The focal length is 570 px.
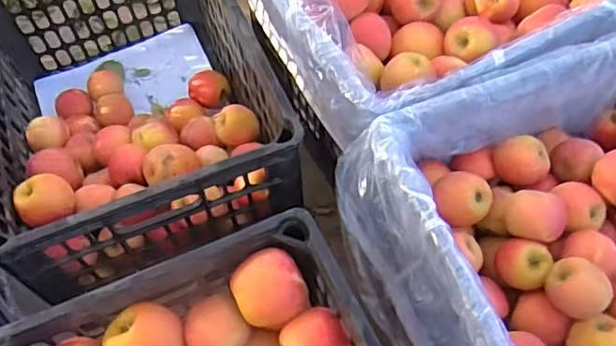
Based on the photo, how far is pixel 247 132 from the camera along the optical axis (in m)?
0.773

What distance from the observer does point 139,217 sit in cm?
69.1

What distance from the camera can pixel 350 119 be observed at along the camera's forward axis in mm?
641

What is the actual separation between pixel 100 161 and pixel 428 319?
0.491 metres

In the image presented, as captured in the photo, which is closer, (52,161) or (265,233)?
(265,233)

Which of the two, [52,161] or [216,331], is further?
[52,161]

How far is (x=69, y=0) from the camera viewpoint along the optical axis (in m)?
0.898

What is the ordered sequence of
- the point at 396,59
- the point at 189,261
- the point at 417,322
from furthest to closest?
the point at 396,59 > the point at 417,322 > the point at 189,261

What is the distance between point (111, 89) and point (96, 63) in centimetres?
11.8

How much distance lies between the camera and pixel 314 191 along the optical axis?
2.990 feet

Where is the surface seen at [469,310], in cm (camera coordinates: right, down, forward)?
(13.6, 11.7, 49.8)

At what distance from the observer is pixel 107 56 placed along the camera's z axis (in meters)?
1.002

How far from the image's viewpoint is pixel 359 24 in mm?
781

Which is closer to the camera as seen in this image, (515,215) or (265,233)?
(265,233)

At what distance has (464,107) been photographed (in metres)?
0.611

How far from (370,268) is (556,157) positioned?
0.248 meters

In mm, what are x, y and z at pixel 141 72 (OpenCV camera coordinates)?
(-294, -176, 980)

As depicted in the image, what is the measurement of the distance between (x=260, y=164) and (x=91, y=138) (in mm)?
334

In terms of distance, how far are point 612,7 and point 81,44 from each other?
80.5 cm

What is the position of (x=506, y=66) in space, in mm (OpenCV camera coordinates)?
(212, -116, 629)

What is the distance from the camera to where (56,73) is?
97.9 centimetres

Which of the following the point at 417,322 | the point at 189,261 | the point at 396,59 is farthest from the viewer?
the point at 396,59

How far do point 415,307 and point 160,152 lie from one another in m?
0.351
